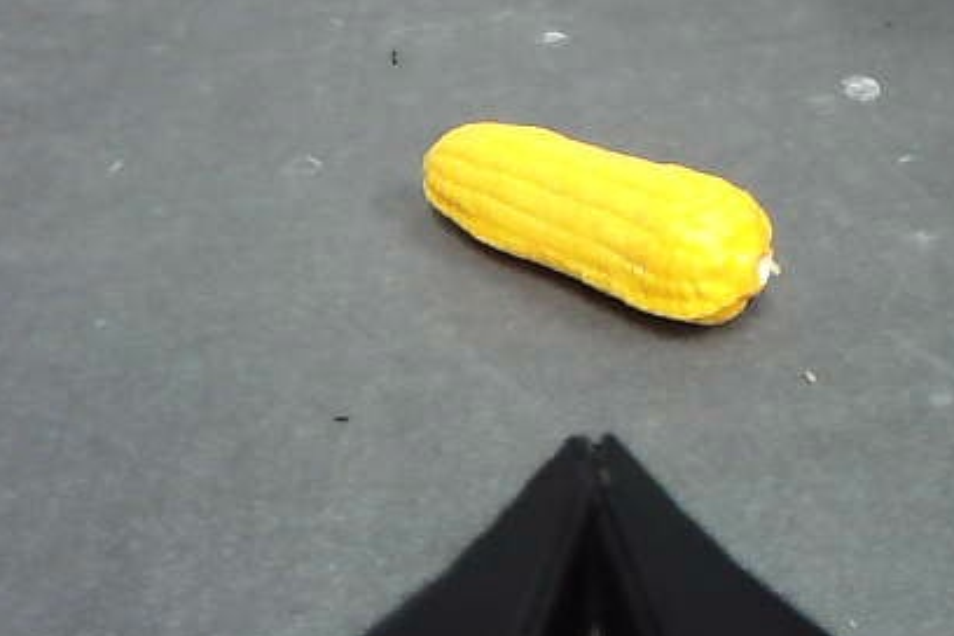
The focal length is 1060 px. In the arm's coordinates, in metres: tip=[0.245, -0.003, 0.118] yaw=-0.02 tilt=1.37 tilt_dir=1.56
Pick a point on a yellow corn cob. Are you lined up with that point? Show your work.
Yellow corn cob: pixel (662, 237)
Where the gripper would land, going straight down: below the image
Error right in the image ≈ 0.018 m
Error up in the image ≈ 0.169 m
Image right, in the arm's axes = (cos(yaw), sin(yaw)) = (cos(-0.02), sin(-0.02)) = (1.000, -0.020)
Image up, in the arm's axes = (-sin(yaw), cos(yaw)) = (0.020, 1.000)
Move = error right × image right + error up × image up = 0.018 × (1.000, -0.020) + 0.169 × (0.020, 1.000) = (0.021, 0.169) m
Goal = tip + move = (0.245, -0.003) + (0.021, 0.169) = (0.266, 0.166) m
Length of the move = √(0.021² + 0.169²) = 0.170 m
Lined up (within 0.02 m)? 0.170 ≥ 0.02, so no
